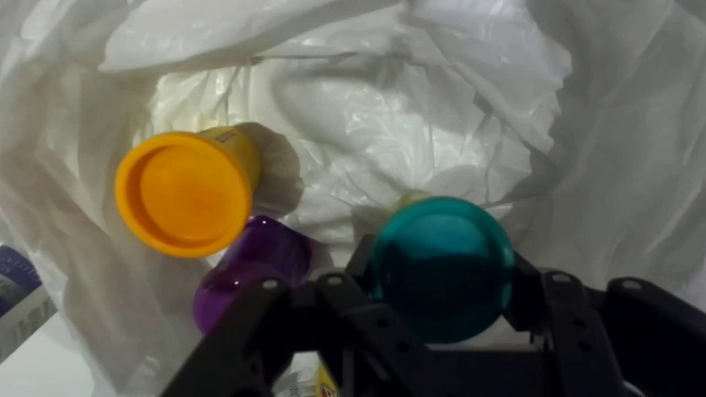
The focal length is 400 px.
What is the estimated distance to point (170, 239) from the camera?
6.47 inches

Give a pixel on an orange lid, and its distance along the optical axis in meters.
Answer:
(184,190), 0.160 meters

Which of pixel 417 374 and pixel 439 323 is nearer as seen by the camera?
pixel 417 374

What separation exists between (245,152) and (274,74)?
0.04 m

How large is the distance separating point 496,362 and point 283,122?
0.460 feet

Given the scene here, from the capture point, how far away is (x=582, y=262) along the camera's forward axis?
0.659 ft

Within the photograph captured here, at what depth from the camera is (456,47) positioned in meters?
0.16

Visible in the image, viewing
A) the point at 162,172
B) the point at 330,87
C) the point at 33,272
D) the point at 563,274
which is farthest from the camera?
the point at 33,272

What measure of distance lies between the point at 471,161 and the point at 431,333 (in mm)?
88

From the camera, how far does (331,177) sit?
0.20 metres

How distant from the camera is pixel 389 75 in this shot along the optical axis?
17.9 cm

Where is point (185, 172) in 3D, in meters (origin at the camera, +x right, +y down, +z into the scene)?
(-0.066, -0.011, 0.156)

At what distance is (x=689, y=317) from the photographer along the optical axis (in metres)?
0.10

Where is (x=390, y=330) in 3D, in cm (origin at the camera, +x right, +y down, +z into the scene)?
(0.8, 3.0, 9.3)

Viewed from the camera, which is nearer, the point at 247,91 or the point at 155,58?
the point at 155,58

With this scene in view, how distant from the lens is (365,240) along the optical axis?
0.16 metres

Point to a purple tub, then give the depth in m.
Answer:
(271, 245), 0.196 m

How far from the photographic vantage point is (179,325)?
20.7 centimetres
